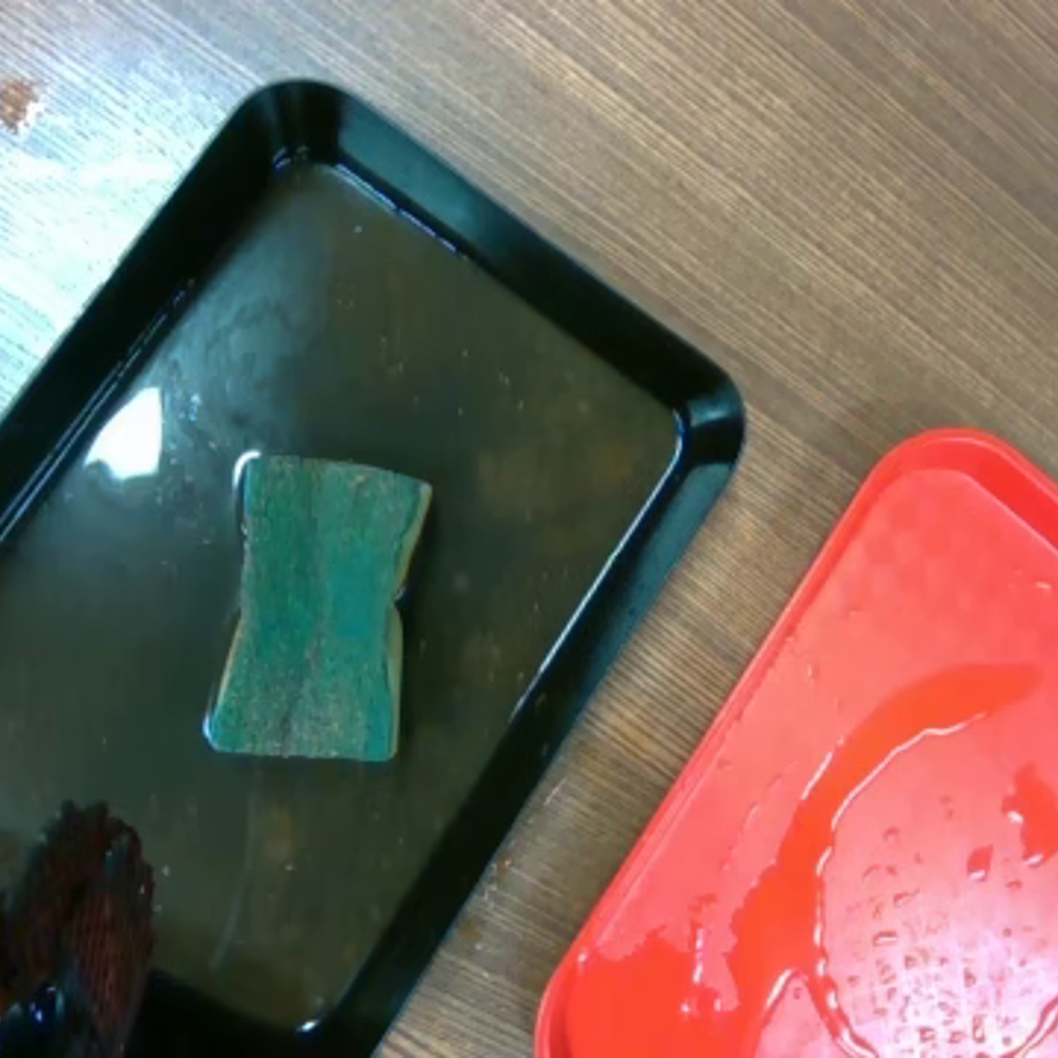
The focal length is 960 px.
(1) Would the centre of the photo get closer to the tray @ x=336, y=318 if the tray @ x=336, y=318 were nudged slightly leftward?
Solution: no
(2) Imagine arms parked at each side of the frame. Which arm, left or right, would need to stretch more to reach the sponge?
Solution: right
(3) Which direction, left or right, would a camera pan that heads toward the tray @ x=336, y=318?
Solution: left
